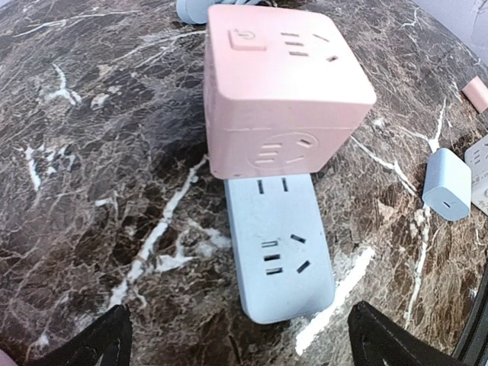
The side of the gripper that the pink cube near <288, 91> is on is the right.
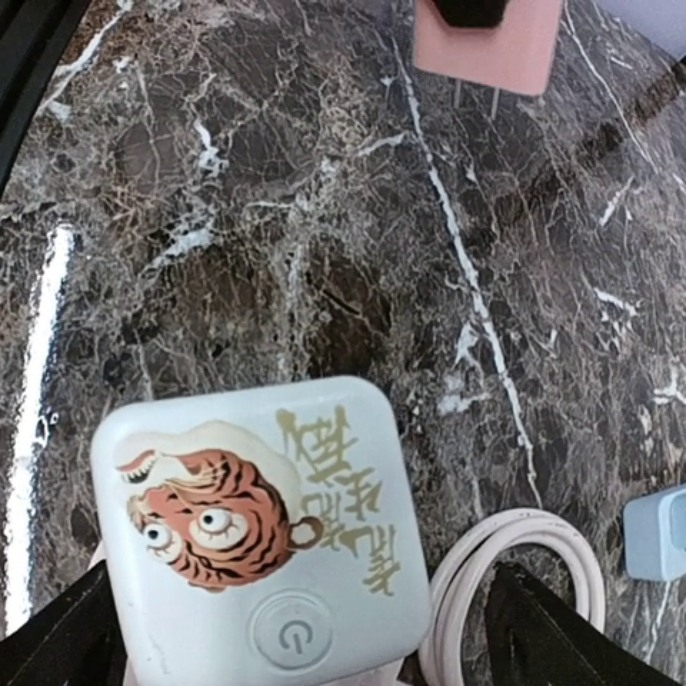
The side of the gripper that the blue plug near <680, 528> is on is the right.
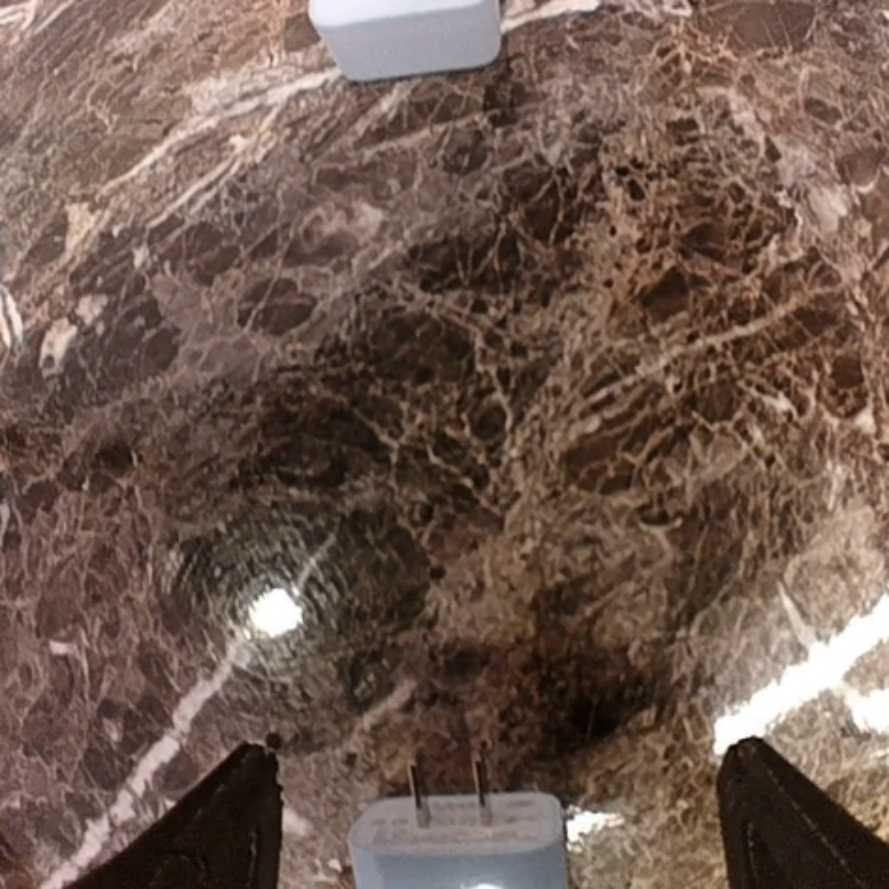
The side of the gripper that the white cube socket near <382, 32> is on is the left.
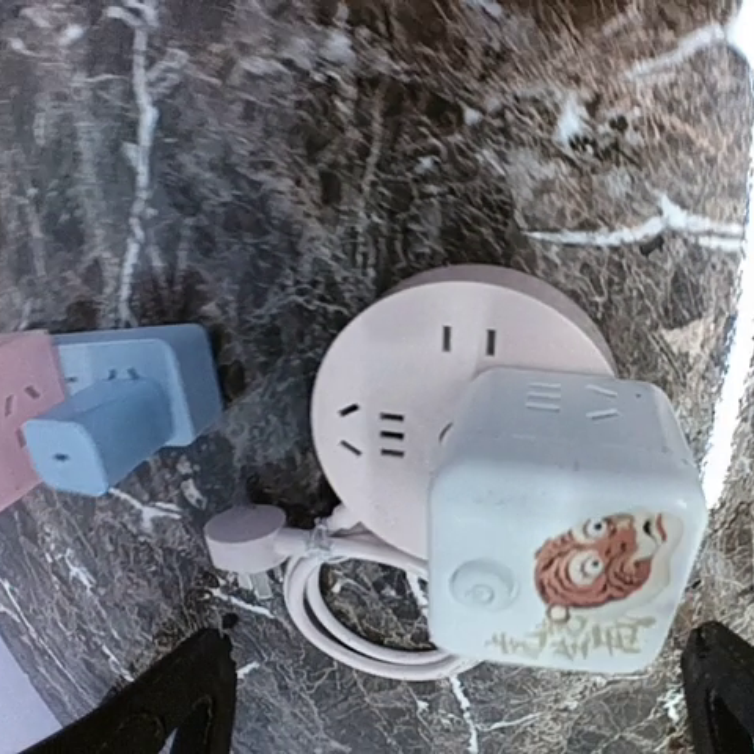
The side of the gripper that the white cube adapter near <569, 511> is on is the right.
